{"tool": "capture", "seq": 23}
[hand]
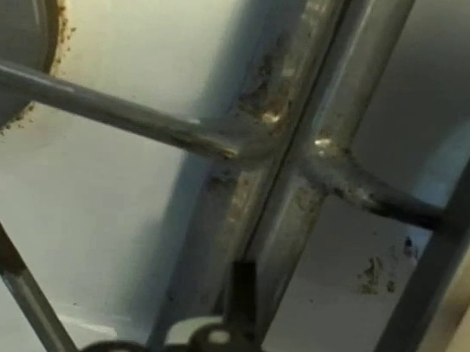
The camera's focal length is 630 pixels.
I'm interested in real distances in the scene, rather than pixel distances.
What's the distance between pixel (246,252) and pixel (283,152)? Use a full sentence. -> The segment joining pixel (246,252) and pixel (283,152) has a length of 1.4 in.
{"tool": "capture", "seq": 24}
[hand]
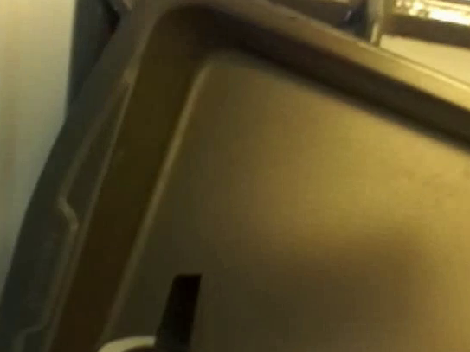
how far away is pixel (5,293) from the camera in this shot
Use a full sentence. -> Pixel (5,293) is at a depth of 9.5 in.
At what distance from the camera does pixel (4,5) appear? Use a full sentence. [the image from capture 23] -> Relative to the camera, pixel (4,5) sits at a depth of 6.9 in.
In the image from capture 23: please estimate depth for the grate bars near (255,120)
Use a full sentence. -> The distance from the camera to the grate bars near (255,120) comes out to 7.6 in.
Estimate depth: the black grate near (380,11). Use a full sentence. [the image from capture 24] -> The distance from the camera to the black grate near (380,11) is 9.4 in.
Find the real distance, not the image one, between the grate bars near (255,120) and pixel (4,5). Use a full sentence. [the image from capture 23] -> Taking depth into account, the grate bars near (255,120) and pixel (4,5) are 3.0 in apart.
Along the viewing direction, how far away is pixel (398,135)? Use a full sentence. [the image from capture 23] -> Pixel (398,135) lies at roughly 8.8 in from the camera.
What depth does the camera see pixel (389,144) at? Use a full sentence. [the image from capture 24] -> The distance from the camera to pixel (389,144) comes out to 9.8 in.
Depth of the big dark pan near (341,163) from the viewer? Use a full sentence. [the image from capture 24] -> The depth of the big dark pan near (341,163) is 10.0 in.
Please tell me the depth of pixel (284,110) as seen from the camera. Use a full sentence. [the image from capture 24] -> Looking through the camera, pixel (284,110) is about 9.9 in away.
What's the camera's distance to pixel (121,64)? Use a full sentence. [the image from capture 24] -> In camera coordinates, pixel (121,64) has a depth of 8.7 in.
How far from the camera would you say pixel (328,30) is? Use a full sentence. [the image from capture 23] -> The estimated depth of pixel (328,30) from the camera is 7.3 in.
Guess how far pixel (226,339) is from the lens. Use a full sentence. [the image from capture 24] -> The image puts pixel (226,339) at a depth of 10.8 in.
